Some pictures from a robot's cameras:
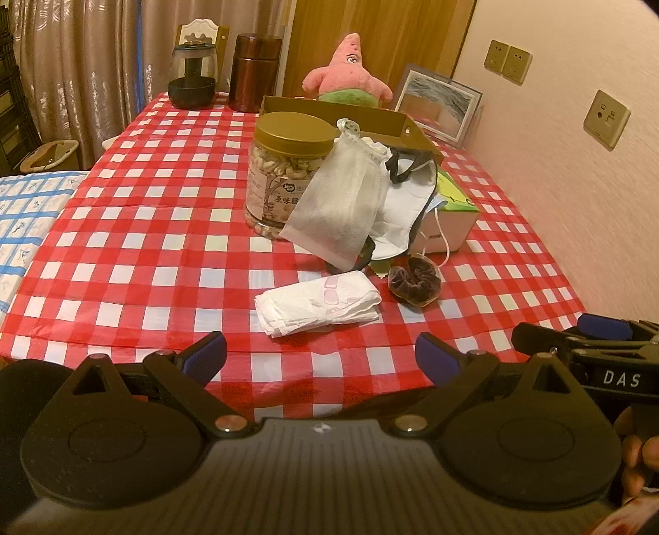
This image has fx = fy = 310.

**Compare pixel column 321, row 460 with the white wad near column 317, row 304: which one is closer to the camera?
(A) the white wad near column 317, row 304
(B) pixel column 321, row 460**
B

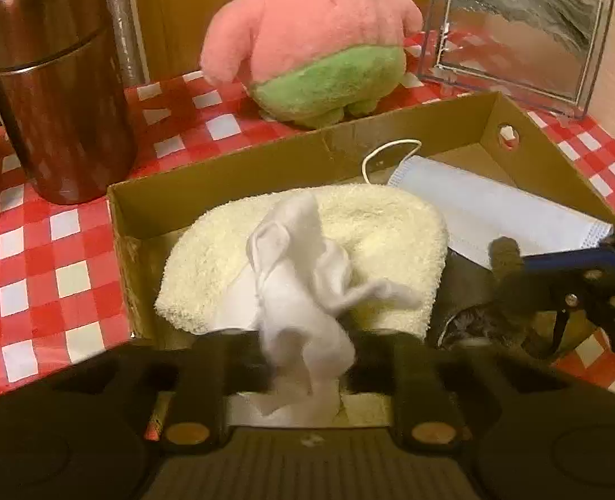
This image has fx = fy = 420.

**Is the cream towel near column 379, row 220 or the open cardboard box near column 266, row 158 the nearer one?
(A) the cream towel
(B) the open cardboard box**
A

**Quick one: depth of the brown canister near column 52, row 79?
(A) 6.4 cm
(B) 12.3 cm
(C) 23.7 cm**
C

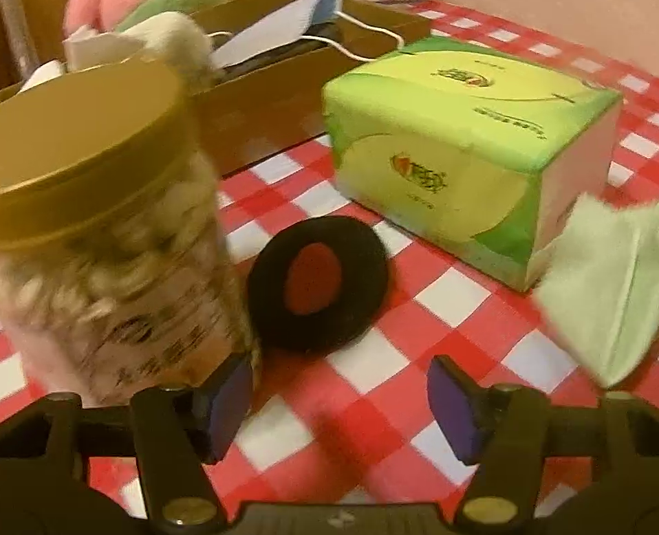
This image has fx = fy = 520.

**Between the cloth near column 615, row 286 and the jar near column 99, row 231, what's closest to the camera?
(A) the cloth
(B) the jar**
B

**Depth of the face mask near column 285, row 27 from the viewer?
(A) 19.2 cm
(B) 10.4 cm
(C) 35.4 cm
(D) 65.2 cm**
C

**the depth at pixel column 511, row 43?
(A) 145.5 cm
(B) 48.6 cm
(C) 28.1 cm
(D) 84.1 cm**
B

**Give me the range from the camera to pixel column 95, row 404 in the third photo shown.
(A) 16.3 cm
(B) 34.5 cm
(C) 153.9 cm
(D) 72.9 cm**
A

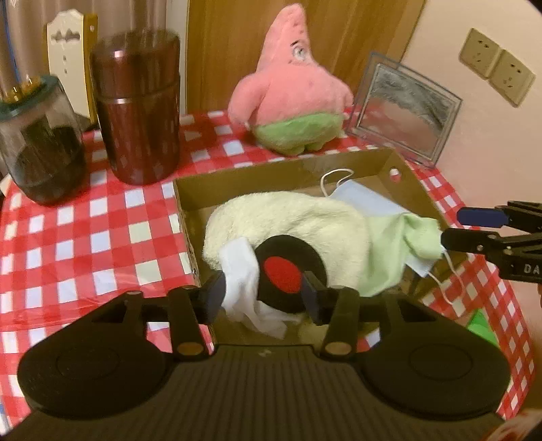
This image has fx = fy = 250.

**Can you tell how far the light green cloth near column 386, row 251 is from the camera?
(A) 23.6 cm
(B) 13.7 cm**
A

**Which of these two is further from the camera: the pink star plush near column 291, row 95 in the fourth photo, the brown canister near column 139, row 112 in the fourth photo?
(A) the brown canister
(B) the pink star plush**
B

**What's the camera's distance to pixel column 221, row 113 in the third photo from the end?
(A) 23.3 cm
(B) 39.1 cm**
B

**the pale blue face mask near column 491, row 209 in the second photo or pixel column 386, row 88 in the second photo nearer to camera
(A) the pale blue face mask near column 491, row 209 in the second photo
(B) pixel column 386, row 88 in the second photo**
A

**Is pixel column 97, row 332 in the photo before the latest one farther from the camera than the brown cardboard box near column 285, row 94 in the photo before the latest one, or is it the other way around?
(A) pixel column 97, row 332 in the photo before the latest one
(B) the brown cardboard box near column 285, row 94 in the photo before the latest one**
B

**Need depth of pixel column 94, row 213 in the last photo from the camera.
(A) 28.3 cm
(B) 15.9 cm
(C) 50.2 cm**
A

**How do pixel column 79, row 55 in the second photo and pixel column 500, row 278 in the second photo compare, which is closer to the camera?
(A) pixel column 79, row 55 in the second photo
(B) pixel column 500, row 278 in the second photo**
B

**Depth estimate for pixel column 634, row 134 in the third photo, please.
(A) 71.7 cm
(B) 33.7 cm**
B

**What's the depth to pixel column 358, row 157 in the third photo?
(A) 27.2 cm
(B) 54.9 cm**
A

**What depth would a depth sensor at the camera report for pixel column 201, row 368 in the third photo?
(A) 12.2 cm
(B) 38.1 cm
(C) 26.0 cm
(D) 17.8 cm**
D

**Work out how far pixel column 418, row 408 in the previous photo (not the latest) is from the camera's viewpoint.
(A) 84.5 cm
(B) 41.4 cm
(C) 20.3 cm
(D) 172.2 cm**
C

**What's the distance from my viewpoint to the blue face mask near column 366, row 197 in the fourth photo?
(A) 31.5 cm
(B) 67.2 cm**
A

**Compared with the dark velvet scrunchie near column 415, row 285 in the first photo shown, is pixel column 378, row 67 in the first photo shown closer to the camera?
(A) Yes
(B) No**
B

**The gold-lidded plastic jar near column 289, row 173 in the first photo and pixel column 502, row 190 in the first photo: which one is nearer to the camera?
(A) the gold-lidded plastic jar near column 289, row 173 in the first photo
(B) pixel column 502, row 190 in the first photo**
A

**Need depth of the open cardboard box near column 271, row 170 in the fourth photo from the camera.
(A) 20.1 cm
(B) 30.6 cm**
B

